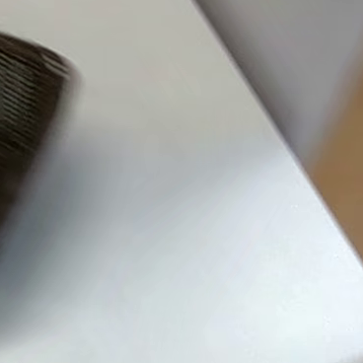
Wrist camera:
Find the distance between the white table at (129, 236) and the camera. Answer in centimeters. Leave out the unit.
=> 51.5
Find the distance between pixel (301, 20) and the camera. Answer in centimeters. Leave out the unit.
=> 56.7
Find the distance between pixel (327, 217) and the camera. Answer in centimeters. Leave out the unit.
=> 54.3
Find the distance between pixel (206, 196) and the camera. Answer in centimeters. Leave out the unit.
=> 54.2
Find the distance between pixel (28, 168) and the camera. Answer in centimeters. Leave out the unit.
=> 44.3
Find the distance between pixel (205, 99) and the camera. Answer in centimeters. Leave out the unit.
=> 59.4
